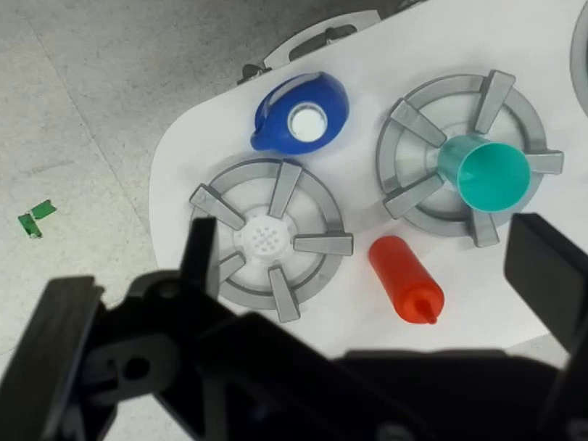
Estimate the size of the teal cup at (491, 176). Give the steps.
Actual size ≈ 6.9 cm
Edge pixels: (437, 162), (528, 187)
Size in pixels = √((528 - 437)² + (187 - 162)²) = 94 px
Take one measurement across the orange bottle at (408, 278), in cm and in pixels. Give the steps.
Actual size ≈ 3.3 cm
Edge pixels: (387, 295), (423, 267)
Size in pixels = √((423 - 387)² + (295 - 267)²) = 46 px
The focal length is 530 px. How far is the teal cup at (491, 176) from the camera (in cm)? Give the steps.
Depth = focal length · actual size / size in pixels = 530 · 6.9 / 94 = 38.9 cm
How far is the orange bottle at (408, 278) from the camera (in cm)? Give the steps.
Depth = focal length · actual size / size in pixels = 530 · 3.3 / 46 = 38.0 cm
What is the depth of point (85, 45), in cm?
88.7
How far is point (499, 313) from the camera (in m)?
0.466
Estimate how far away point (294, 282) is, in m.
0.467
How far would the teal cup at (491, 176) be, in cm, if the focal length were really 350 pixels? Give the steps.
Depth = focal length · actual size / size in pixels = 350 · 6.9 / 94 = 25.7 cm
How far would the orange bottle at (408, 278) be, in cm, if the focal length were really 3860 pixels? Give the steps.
Depth = focal length · actual size / size in pixels = 3860 · 3.3 / 46 = 276.9 cm
